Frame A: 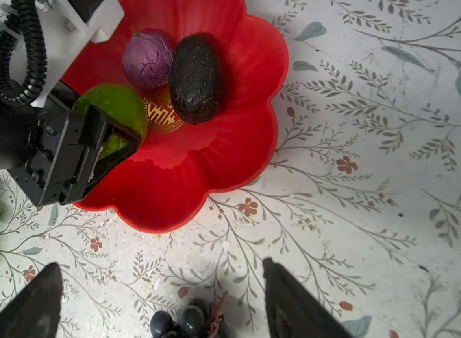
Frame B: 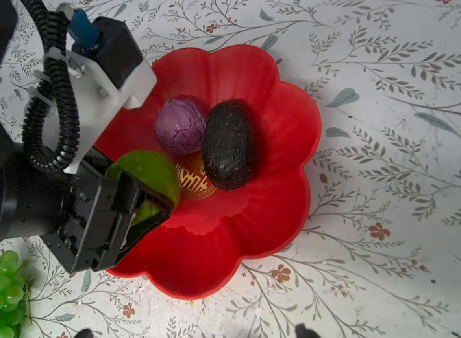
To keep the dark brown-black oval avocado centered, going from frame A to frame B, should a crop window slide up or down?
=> down
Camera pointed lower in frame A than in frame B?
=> yes
